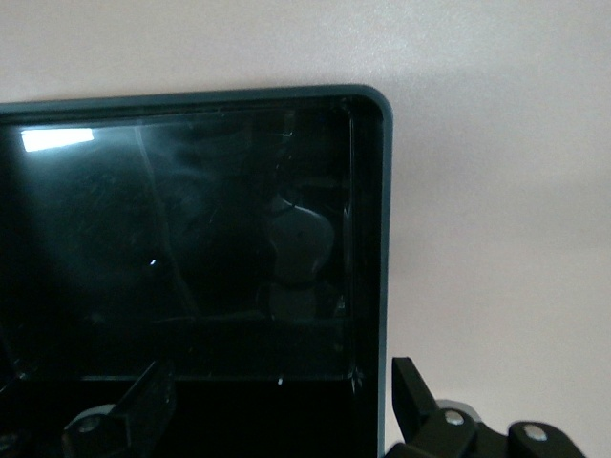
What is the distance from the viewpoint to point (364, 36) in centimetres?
22.2

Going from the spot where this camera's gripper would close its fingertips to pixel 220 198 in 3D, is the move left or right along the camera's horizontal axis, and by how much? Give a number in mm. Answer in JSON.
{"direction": "left", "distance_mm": 52}

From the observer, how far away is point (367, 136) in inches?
7.39

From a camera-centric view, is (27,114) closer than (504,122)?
Yes

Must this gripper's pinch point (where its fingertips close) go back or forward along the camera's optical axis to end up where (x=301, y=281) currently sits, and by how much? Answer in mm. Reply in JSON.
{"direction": "forward", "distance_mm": 122}

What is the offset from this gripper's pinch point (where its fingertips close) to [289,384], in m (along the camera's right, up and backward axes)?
(-0.005, -0.071, -0.150)

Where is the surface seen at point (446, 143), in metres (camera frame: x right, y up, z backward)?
(0.091, 0.057, -0.242)

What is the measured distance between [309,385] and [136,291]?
16.3 centimetres

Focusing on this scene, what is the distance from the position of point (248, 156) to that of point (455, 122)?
0.452ft

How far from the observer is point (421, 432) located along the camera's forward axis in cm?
9.8

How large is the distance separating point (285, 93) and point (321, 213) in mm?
122

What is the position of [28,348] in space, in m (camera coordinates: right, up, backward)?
(-0.247, -0.105, -0.324)

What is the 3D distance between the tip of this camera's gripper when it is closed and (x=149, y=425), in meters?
0.06

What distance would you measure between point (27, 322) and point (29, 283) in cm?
3.9

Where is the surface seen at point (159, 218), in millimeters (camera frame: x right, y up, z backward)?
(-110, 9, -273)

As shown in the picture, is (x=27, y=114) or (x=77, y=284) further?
(x=77, y=284)

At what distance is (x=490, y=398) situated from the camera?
0.32m

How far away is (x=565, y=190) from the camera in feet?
0.81

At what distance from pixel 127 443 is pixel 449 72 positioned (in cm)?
24.2

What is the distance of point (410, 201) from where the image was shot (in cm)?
25.8

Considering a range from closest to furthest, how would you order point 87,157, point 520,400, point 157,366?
1. point 157,366
2. point 87,157
3. point 520,400

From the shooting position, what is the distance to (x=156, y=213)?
0.892 feet

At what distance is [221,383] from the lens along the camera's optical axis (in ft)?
1.05

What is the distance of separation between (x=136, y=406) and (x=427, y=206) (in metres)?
0.21

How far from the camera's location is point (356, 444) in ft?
0.85

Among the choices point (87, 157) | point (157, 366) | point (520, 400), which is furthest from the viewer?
point (520, 400)

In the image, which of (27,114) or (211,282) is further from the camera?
(211,282)
